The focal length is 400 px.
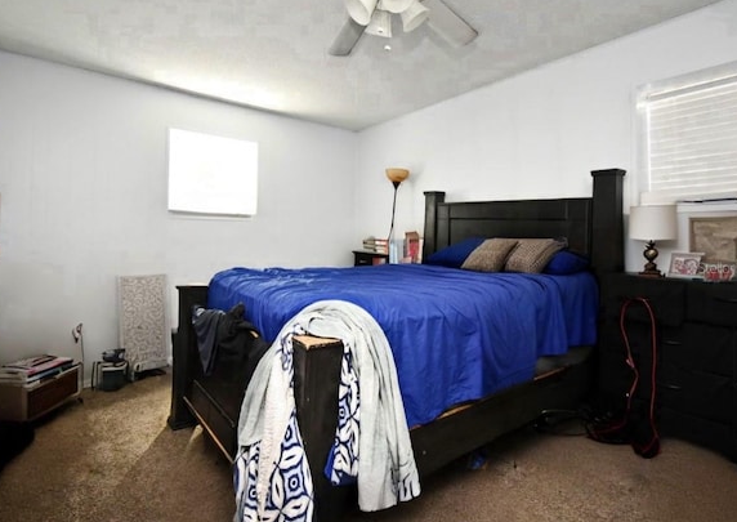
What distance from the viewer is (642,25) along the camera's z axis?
104 inches

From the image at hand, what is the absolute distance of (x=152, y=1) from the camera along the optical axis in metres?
2.31

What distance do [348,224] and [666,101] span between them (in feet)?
10.7

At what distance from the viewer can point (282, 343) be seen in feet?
4.53

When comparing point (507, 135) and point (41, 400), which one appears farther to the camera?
point (507, 135)

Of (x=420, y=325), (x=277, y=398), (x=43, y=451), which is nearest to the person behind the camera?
(x=277, y=398)

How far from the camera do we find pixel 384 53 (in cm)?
299

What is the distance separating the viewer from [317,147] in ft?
15.6

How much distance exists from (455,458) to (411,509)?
280 millimetres

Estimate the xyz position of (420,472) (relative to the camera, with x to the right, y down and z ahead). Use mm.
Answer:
(207, 847, 1607)

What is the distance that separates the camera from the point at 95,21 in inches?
98.7

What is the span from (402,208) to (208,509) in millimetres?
3483

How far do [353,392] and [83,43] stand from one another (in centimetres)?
311

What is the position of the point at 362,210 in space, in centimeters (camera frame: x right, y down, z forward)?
(-8, -62, 502)

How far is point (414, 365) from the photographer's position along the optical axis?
1.56 m

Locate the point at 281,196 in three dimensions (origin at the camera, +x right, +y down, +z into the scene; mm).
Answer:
(-968, -710, 4432)

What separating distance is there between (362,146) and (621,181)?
3.02 metres

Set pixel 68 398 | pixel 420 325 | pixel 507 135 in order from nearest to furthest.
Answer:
pixel 420 325 < pixel 68 398 < pixel 507 135

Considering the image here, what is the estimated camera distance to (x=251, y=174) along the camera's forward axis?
4166mm

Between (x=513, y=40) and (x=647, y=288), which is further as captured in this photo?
(x=513, y=40)

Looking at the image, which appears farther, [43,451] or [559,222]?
[559,222]

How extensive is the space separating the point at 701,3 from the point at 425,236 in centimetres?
244

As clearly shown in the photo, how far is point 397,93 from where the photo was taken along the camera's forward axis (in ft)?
12.5
